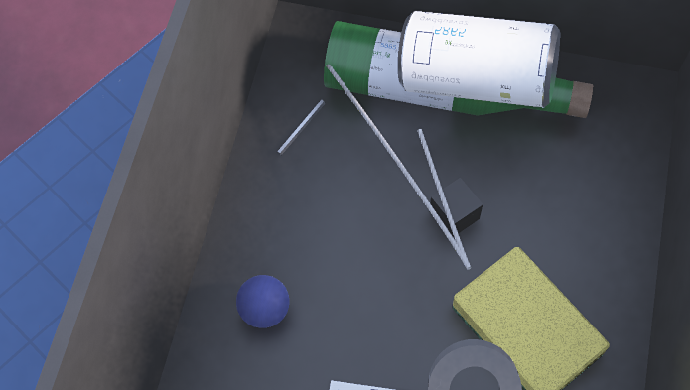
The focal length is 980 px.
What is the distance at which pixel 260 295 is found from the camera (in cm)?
77.0

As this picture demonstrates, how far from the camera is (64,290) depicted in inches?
32.49

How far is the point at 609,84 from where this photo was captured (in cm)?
88.9

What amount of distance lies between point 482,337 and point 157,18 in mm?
1156

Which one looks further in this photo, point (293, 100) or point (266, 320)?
point (293, 100)

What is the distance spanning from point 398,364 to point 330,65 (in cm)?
26.2

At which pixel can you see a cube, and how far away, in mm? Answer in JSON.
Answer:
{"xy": [459, 205], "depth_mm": 809}

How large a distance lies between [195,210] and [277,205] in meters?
0.084

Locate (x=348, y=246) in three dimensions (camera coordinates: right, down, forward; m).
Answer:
(0.003, 0.044, 0.830)

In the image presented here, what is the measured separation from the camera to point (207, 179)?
0.810 meters

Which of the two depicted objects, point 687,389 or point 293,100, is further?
point 293,100

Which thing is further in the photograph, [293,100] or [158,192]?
[293,100]

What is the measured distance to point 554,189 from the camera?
2.778 feet

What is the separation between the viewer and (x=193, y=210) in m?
0.787

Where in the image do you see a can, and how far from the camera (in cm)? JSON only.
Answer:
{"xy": [479, 58], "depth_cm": 75.7}

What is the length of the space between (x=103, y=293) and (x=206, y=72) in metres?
0.206

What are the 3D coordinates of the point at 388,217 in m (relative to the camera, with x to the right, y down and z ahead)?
(0.038, 0.020, 0.840)

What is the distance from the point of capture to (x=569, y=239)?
82.7 cm

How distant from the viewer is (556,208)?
0.839 meters
